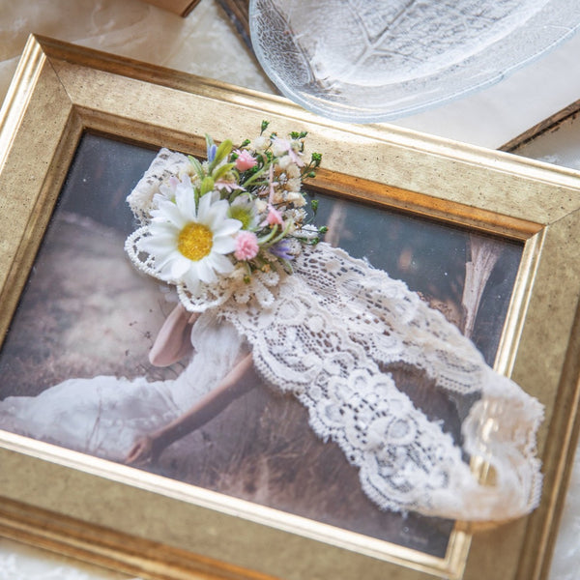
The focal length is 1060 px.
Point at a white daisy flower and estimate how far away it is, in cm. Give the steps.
Location: (190, 237)
Edge pixels: (187, 175), (192, 293)
Size in the image = sqrt((192 - 187)**2 + (293 - 175)**2) = 118 px
Real size ~ 4.2 cm
Depth = focal length * real size / size in the image = 1060 * 4.2 / 118 = 37.7 cm
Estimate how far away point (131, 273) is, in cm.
39.2
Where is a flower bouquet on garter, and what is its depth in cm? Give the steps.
Location: (228, 219)
Edge pixels: (147, 272), (319, 158)
Size in the image = sqrt((319 - 147)**2 + (272 - 158)**2) = 206 px
Real size ~ 7.3 cm
Depth = focal length * real size / size in the image = 1060 * 7.3 / 206 = 37.6 cm
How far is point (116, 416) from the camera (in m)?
0.377
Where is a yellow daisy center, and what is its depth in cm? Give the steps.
Location: (195, 241)
Edge pixels: (188, 258), (202, 223)
Size in the image = sqrt((202 - 188)**2 + (258 - 223)**2) = 38 px
Real size ~ 1.3 cm
Depth = focal length * real size / size in the image = 1060 * 1.3 / 38 = 36.3 cm
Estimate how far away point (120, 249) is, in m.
0.395
